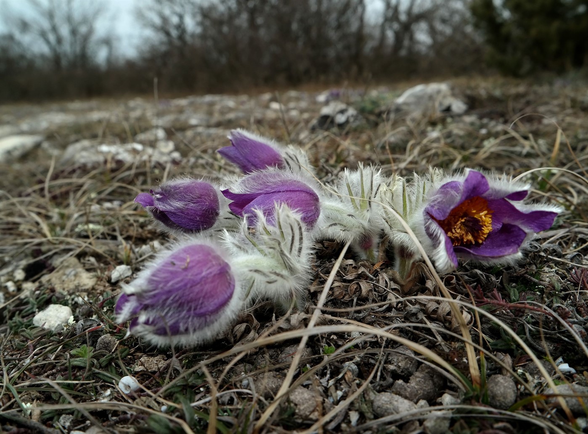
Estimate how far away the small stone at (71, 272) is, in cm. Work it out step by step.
Opposite edges: (61, 261), (91, 288)
True size ≈ 2.3 cm
Size in pixels = sqrt((91 - 61)^2 + (288 - 261)^2) = 40 px
Focal length ≈ 400 px
Depth = focal length * true size / size in pixels = 400 * 2.3 / 40 = 23.0 cm
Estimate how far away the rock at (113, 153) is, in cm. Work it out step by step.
Opposite edges: (62, 153), (180, 153)
True size ≈ 11.3 cm
Size in pixels = 180 - 62 = 118 px
Depth = focal length * true size / size in pixels = 400 * 11.3 / 118 = 38.3 cm
